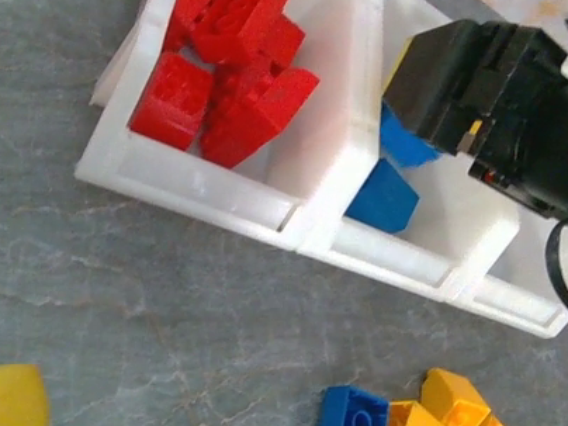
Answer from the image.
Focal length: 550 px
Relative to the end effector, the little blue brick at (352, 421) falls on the right.
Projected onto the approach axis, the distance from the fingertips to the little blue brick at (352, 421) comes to 14.2 centimetres.
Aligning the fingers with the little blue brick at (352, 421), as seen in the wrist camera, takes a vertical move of 17.0 centimetres down.
